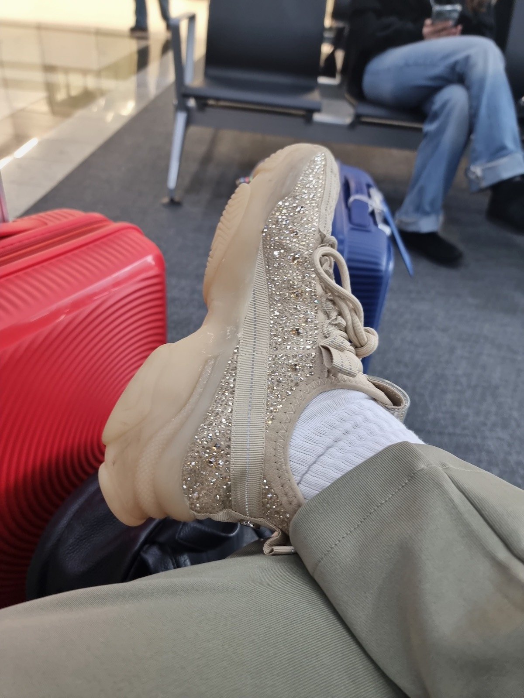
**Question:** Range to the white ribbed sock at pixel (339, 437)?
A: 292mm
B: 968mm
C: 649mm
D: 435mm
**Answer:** D

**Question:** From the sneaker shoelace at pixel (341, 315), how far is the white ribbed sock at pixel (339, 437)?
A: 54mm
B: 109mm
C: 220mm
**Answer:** B

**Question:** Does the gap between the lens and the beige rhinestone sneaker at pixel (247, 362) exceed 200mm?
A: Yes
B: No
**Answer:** A

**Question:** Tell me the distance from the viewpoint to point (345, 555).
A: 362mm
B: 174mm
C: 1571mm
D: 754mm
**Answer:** A

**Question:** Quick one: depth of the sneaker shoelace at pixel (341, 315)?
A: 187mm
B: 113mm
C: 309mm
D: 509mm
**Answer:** D

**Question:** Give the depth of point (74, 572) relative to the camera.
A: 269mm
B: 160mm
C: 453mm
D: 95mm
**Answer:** C

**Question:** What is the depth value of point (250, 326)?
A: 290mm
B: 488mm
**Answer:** B

